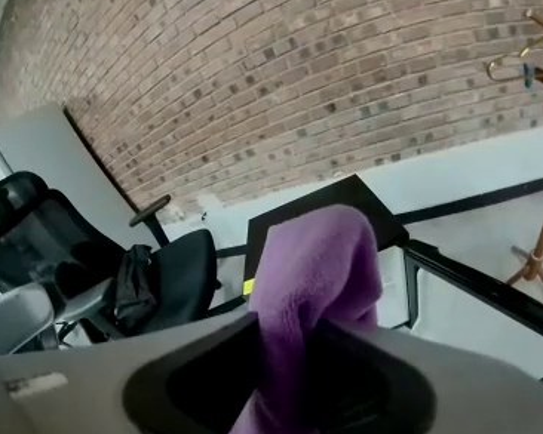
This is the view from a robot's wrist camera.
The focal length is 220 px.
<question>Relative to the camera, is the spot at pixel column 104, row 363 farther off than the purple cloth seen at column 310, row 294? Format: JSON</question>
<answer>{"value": false}</answer>
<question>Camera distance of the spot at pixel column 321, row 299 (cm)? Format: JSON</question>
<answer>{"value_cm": 9.0}</answer>
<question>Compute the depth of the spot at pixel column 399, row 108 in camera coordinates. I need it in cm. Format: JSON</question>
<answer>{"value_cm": 75.9}</answer>
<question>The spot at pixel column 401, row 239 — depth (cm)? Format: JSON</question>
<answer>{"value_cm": 45.7}</answer>
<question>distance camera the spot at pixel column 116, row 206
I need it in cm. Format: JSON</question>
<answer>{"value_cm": 137.8}</answer>
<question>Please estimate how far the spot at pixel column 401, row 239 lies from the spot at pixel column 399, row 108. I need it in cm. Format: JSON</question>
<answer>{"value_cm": 61.3}</answer>
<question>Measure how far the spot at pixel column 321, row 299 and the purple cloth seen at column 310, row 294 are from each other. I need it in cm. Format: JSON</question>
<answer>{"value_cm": 0.6}</answer>
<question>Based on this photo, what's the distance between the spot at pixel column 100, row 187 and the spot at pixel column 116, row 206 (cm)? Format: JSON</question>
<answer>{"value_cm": 16.9}</answer>
